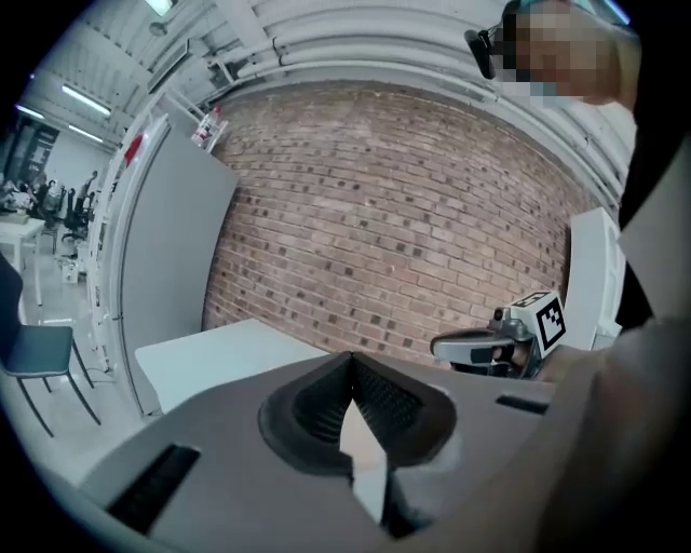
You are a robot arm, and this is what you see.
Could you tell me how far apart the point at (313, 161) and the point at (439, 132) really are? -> Approx. 770 mm.
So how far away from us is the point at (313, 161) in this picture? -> Approx. 802 mm.
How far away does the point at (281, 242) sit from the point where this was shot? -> Approx. 813 mm.
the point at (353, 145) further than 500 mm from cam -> Yes.
